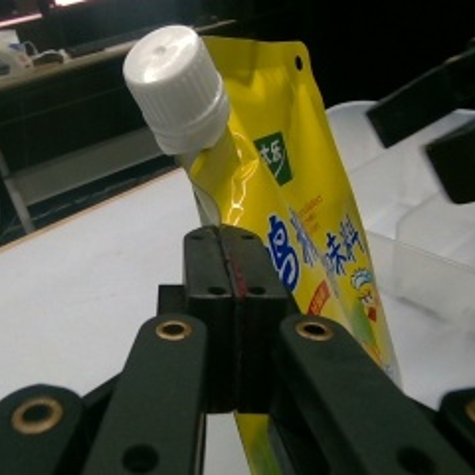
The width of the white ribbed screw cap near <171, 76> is 23 millimetres.
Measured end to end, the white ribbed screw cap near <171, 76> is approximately 34 millimetres.
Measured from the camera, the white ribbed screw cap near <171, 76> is 106 millimetres away.
